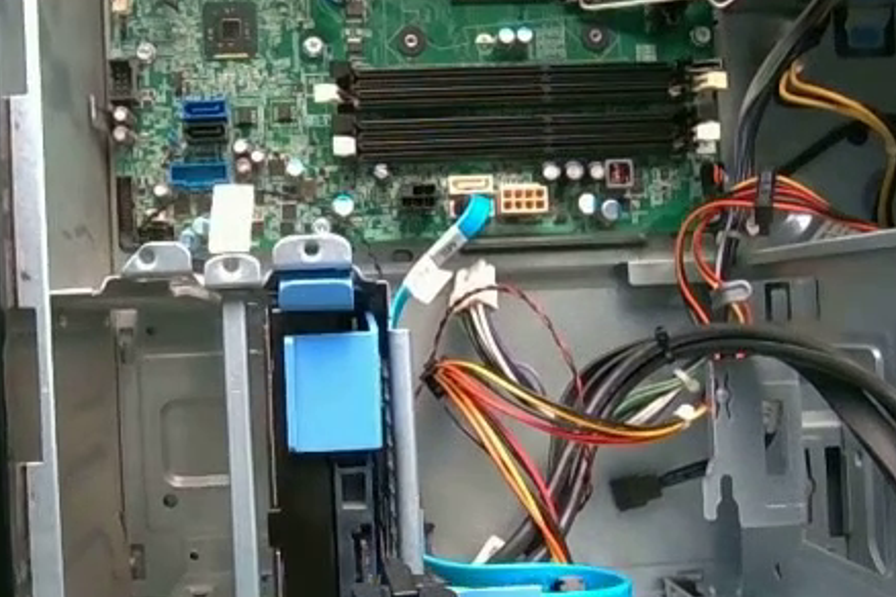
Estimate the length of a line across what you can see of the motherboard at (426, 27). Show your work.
Real span ~ 24.2 cm
Edges: (109, 27), (712, 27)
Span in the image = 712 - 109 = 603 px
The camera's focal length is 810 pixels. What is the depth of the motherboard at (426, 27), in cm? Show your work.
Depth = focal length * real span / span in the image = 810 * 24.2 / 603 = 32.5 cm
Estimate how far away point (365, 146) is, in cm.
31.4
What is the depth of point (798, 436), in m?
0.284
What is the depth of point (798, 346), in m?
0.255
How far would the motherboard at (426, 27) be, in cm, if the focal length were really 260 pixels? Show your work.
Depth = focal length * real span / span in the image = 260 * 24.2 / 603 = 10.4 cm
